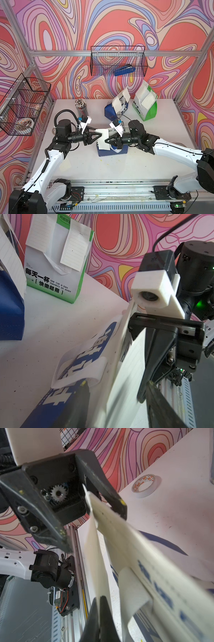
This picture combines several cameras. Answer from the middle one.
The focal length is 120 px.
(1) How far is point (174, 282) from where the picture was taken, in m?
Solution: About 0.128 metres
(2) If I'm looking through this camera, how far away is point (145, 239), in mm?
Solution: About 637 millimetres
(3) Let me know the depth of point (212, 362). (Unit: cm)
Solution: About 67.2 centimetres
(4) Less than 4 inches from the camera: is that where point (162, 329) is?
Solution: No
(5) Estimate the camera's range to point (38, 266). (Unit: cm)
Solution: About 46.4 centimetres
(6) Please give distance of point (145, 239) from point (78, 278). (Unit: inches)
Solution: About 17.4 inches
